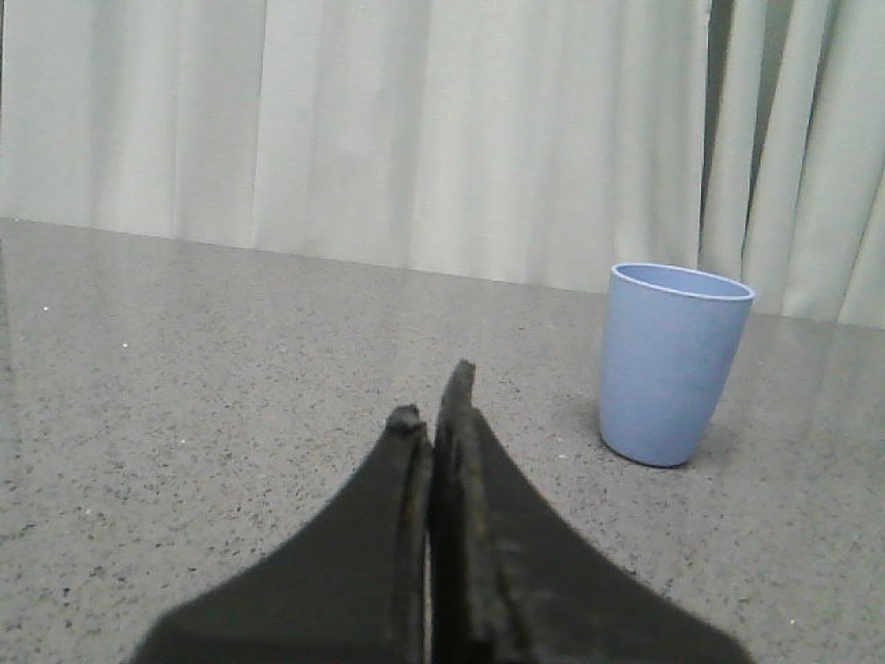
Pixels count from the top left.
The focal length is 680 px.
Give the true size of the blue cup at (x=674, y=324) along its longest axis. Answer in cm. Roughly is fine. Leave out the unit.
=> 12
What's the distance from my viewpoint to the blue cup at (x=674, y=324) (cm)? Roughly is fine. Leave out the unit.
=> 36
